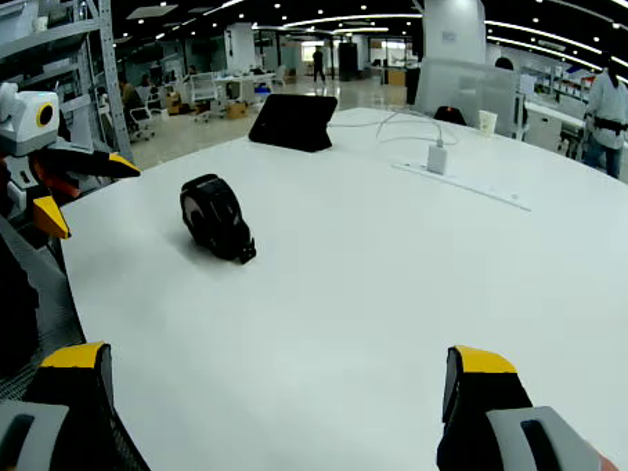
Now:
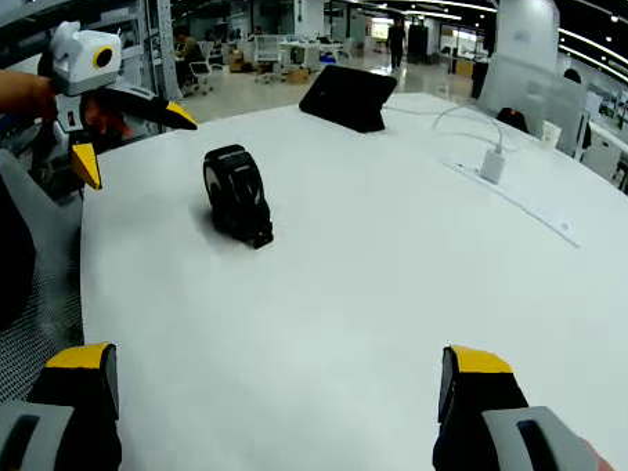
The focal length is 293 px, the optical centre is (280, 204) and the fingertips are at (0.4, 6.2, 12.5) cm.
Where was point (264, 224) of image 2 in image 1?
[246, 242]
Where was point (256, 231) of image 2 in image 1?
[240, 248]
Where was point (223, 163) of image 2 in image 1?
[202, 191]
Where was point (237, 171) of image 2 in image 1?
[217, 196]
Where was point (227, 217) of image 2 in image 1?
[212, 239]
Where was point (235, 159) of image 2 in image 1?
[213, 186]
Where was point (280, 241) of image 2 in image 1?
[262, 255]
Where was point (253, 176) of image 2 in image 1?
[231, 198]
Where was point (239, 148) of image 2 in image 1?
[213, 176]
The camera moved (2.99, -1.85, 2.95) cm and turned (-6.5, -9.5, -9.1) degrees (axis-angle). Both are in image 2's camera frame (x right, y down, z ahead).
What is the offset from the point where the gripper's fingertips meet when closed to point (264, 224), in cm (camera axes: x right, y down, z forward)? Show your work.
Match in image 1: (246, 242)
Lens distortion: small
With the camera's turn undone = (246, 242) rotated by (6.5, 9.5, 9.1) degrees = (292, 207)
Disparity in x = 292 - 264 = 28 px
Pixels from centre = 292 - 280 = 12 px
Depth = (focal length * move right - pixels from centre * move ahead) / disparity = (293 * 2.99 - 12 * 2.95) / 28 = (876.07 - 35.4) / 28 = 840.67 / 28 = 30.0 cm
Right of the camera = (x - centre x) * depth / focal length = (264 - 280) * 30.0 / 293 = -1.6 cm
Down from the camera = (y - centre y) * depth / focal length = (224 - 204) * 30.0 / 293 = 2.0 cm
Offset = (right, down, depth) - fingertips = (-1.6, 2.0, 30.0) - (0.4, 6.2, 12.5) = (-2.0, -4.2, 17.5) cm
If I closed now, would that point be between the fingertips? no
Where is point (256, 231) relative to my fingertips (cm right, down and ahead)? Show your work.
Match in image 1: (240, 248)
Lens distortion: small
With the camera's turn undone = (240, 248) rotated by (6.5, 9.5, 9.1) degrees = (285, 211)
Disparity in x = 285 - 256 = 29 px
Pixels from centre = 285 - 280 = 5 px
Depth = (focal length * move right - pixels from centre * move ahead) / disparity = (293 * 2.99 - 5 * 2.95) / 29 = (876.07 - 14.75) / 29 = 861.32 / 29 = 29.7 cm
Right of the camera = (x - centre x) * depth / focal length = (256 - 280) * 29.7 / 293 = -2.4 cm
Down from the camera = (y - centre y) * depth / focal length = (231 - 204) * 29.7 / 293 = 2.7 cm
Offset = (right, down, depth) - fingertips = (-2.4, 2.7, 29.7) - (0.4, 6.2, 12.5) = (-2.8, -3.5, 17.2) cm
If I closed now, would that point be between the fingertips? no
